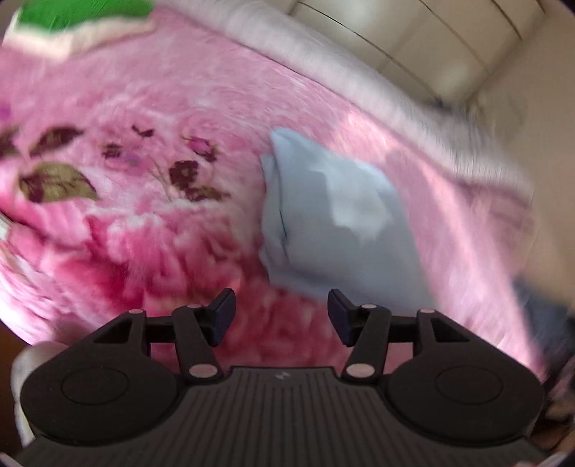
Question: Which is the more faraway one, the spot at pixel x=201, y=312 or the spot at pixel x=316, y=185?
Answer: the spot at pixel x=316, y=185

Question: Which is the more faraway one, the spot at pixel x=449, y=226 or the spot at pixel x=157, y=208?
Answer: the spot at pixel x=449, y=226

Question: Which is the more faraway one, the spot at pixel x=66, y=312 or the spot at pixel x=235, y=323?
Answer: the spot at pixel x=235, y=323

